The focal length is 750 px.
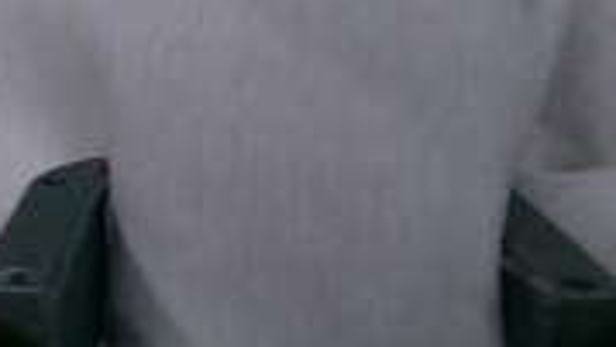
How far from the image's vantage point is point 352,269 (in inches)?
3.31

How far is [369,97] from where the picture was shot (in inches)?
3.51

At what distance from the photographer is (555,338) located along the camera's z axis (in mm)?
76

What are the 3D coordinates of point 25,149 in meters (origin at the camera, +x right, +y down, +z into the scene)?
(-0.044, -0.004, 0.112)

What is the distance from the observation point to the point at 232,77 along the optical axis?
0.295 ft

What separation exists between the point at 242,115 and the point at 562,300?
0.039 metres

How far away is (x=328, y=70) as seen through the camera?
0.295 feet

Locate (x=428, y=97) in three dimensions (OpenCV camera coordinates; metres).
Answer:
(0.013, -0.009, 0.090)

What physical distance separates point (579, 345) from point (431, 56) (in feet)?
0.116

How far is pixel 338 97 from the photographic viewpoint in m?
0.089

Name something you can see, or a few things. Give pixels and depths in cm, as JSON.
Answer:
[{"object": "grey cloth", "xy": [235, 8], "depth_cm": 9.2}]

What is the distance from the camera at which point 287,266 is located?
85 mm

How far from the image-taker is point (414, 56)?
0.090 meters

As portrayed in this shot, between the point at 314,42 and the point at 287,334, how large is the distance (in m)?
0.034
